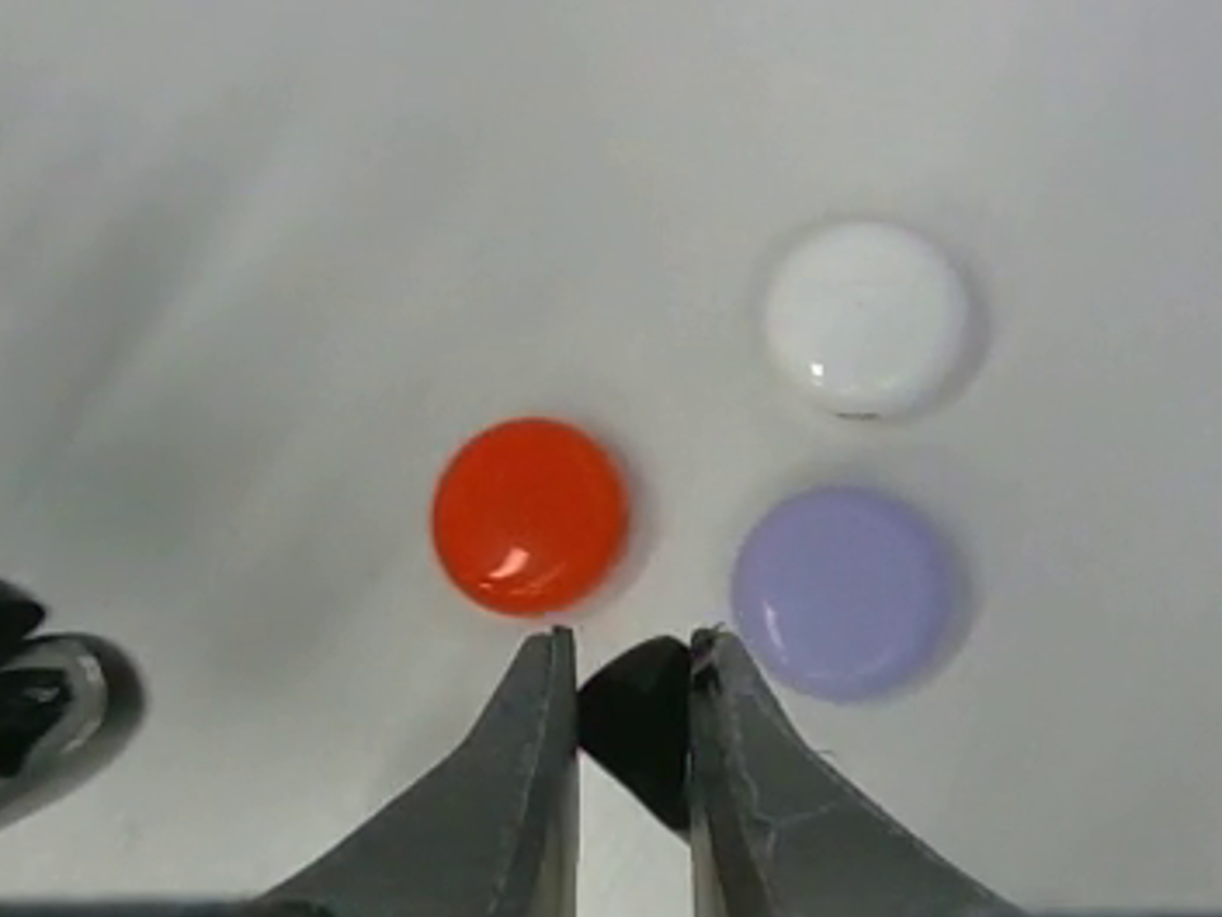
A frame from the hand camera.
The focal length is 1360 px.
[INFO] the red disc at (529, 501) depth estimate (centimeters): 32.4
[INFO] the lilac round plastic disc at (845, 578) est. width (centimeters): 4.9
[INFO] the red disc at (529, 501) width (centimeters): 4.8
[INFO] 3D distance between the lilac round plastic disc at (845, 578) and the red disc at (529, 501) (centimeters): 7.8
